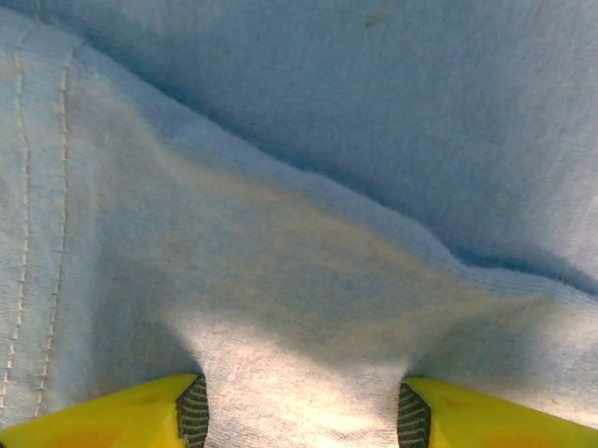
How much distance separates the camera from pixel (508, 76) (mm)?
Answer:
Looks like 63 mm.
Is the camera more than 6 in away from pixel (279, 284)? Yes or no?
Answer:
no
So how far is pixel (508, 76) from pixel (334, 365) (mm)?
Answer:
Around 60 mm.
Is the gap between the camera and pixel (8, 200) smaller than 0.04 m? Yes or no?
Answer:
no
